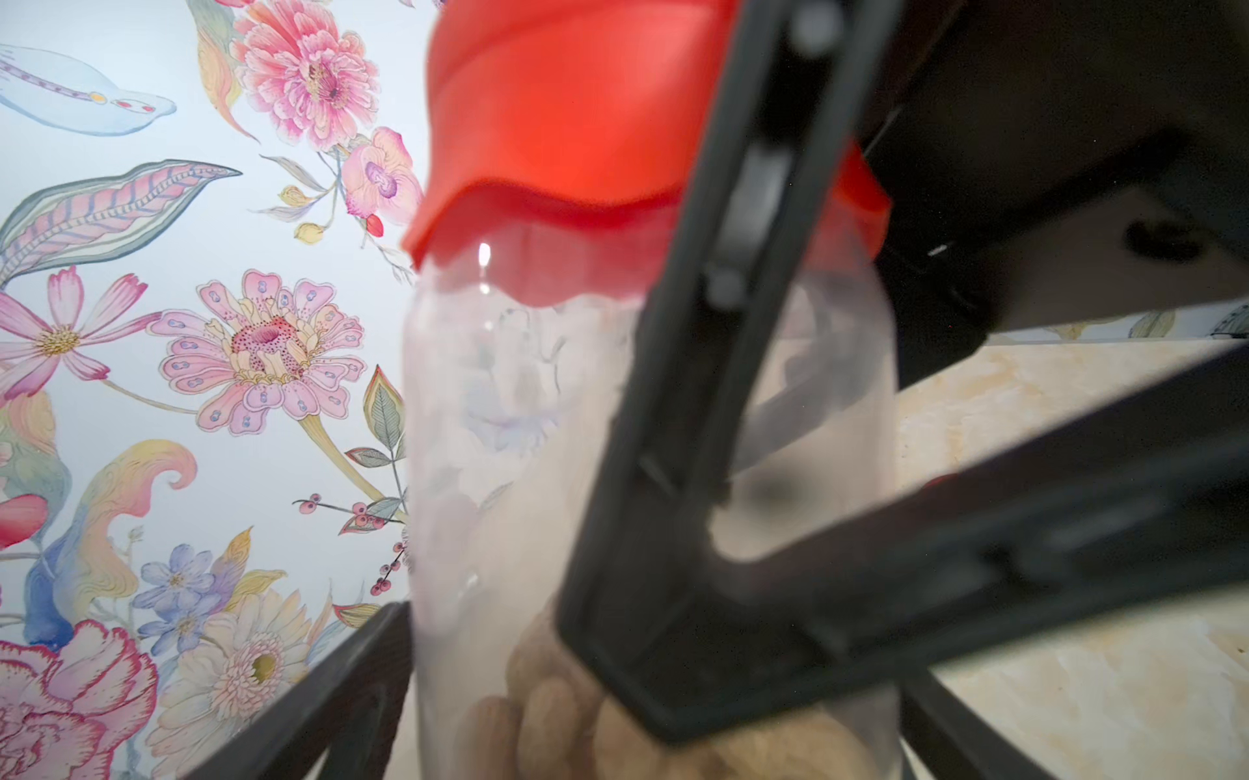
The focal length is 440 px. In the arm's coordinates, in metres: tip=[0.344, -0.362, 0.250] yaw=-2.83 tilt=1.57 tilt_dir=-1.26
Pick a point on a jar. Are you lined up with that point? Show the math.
Jar: at (512, 439)
Going straight down, the gripper lands at: (619, 627)
Gap right in the image ≈ 0.002 m
Gap up in the image ≈ -0.004 m
Image right, in the arm's axes = (cos(yaw), sin(yaw)) = (cos(-2.83), sin(-2.83)) = (-0.952, -0.307)
Image up, in the arm's axes = (-sin(yaw), cos(yaw)) = (0.307, -0.952)
Move = gap right · image right + gap up · image up = 0.002 · (-0.952, -0.307) + (-0.004) · (0.307, -0.952) = (-0.003, 0.003) m
New position = tip + move = (0.344, -0.362) + (-0.003, 0.003) = (0.341, -0.359) m
Length of the move = √((-0.003)² + 0.003²) = 0.004 m
Lined up (within 0.02 m)? 0.004 < 0.02, so yes
